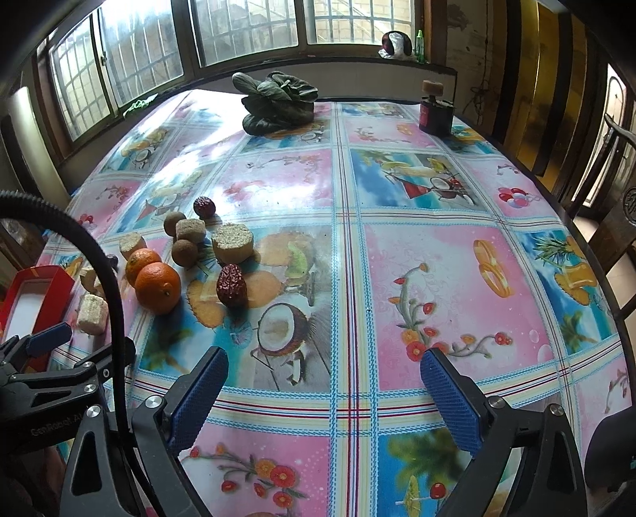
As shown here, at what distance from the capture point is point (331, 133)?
0.313 metres

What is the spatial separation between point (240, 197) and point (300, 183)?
0.061 m

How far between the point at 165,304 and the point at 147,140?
15.82 inches

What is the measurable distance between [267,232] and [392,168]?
0.156 meters

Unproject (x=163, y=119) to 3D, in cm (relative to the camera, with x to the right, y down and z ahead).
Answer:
(-32.3, -33.6, 34.2)

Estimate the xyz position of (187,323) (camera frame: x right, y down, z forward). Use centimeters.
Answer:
(-8.8, 2.7, 14.5)

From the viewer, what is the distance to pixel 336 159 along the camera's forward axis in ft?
0.839

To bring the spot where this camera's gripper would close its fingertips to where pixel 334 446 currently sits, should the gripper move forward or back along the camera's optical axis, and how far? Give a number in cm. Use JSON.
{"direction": "back", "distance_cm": 3.1}

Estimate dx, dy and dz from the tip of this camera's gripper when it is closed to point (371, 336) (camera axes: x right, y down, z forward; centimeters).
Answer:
(2.8, -0.7, 0.3)

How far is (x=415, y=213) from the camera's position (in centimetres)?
19.1

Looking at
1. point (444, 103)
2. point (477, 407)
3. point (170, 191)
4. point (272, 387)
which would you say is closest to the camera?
point (477, 407)

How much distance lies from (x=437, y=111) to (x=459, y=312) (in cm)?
33.5

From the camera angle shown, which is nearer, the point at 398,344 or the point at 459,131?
the point at 398,344

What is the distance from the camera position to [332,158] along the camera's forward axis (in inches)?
10.11

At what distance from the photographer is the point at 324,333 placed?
5.34 inches

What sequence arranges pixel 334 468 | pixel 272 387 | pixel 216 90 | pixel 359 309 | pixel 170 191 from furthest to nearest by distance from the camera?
pixel 216 90
pixel 170 191
pixel 359 309
pixel 272 387
pixel 334 468

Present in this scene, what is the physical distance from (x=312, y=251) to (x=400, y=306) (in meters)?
0.071

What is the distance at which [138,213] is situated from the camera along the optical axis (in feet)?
0.780

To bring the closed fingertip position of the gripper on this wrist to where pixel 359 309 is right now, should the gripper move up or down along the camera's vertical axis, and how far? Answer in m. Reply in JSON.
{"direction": "up", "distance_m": 0.021}

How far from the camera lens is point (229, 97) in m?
0.412

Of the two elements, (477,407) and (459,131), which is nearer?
(477,407)

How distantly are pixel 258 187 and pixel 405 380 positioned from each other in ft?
0.704

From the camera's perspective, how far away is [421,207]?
0.642 feet

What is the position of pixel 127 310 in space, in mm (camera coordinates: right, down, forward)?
(-157, 22, 153)

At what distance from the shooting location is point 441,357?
9.8 cm

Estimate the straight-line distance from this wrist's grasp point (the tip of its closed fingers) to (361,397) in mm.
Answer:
33

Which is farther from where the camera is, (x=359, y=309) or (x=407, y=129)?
(x=407, y=129)
